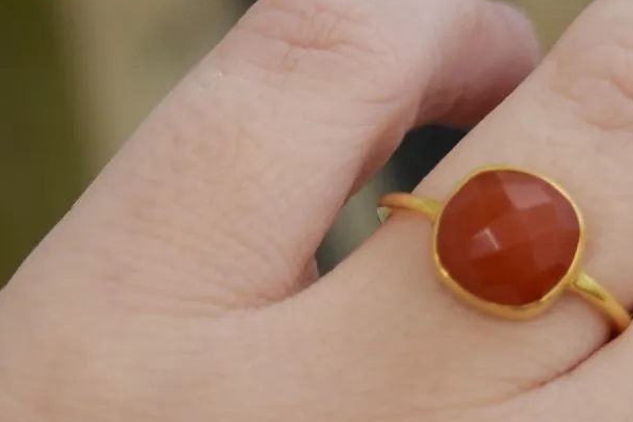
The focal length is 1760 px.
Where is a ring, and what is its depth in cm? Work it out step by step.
Location: (509, 243)
Edge pixels: (384, 196), (631, 320)
Span in pixels = √((631 - 384)² + (320 - 196)²) = 276 px
Physical span ≈ 1.9 cm
Distance from the camera = focal length · physical span / span in pixels = 1760 · 1.9 / 276 = 12.1 cm
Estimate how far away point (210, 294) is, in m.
0.125
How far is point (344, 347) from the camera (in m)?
0.123
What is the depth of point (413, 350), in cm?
12.2
